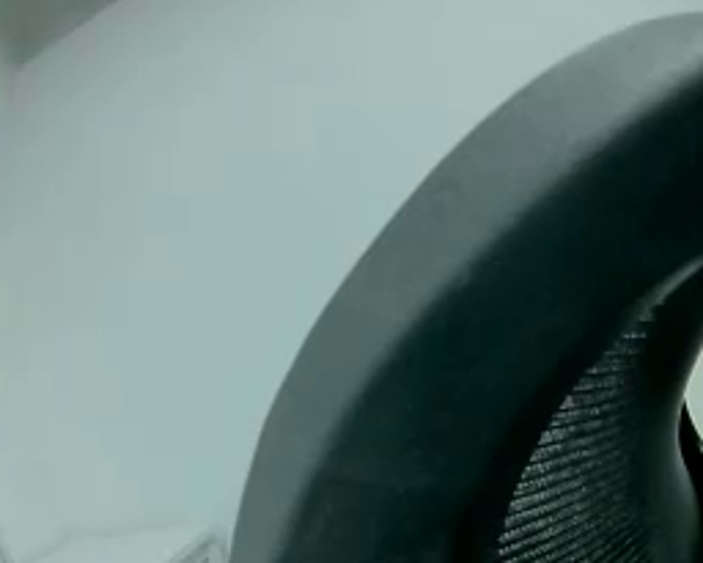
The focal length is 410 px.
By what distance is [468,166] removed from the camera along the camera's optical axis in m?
0.073

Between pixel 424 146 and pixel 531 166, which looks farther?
pixel 424 146

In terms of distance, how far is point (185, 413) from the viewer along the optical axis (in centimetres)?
105.8

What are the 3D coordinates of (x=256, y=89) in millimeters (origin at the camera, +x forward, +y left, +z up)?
(1213, 271, 557)

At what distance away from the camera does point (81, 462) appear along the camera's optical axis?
1090 mm

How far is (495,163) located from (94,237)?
1.412m

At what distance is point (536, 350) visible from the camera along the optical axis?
63mm

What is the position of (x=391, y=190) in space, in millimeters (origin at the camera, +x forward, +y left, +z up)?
(1080, -97, 231)

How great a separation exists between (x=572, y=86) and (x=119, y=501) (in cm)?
138.8

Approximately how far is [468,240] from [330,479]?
0.045 m

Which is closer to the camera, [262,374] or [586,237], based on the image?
[586,237]

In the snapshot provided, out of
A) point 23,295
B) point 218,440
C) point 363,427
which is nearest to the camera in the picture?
point 363,427

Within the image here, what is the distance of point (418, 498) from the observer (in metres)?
0.061

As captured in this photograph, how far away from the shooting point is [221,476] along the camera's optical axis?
39.61 inches

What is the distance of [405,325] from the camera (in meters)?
0.065

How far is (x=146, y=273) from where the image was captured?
116.3 cm

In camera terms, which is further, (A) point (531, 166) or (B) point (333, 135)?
(B) point (333, 135)

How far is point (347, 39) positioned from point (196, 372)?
1013 mm

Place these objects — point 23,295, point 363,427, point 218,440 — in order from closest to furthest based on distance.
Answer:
point 363,427 < point 218,440 < point 23,295

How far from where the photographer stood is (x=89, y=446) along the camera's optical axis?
3.589ft

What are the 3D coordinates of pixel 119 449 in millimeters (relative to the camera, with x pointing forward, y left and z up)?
(1073, 694, -447)

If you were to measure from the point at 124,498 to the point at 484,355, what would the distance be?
1345 millimetres

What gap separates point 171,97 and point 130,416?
37.56 inches
